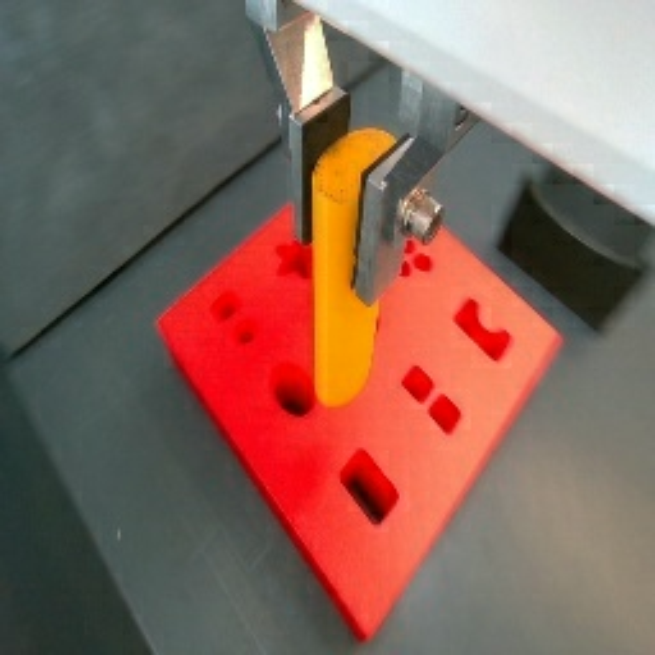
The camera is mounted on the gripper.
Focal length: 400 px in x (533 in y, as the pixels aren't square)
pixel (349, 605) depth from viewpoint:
0.237 m
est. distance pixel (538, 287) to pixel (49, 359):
0.467 m
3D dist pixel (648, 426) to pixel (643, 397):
0.021 m
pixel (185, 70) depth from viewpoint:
0.408 m
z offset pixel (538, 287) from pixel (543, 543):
0.101 m
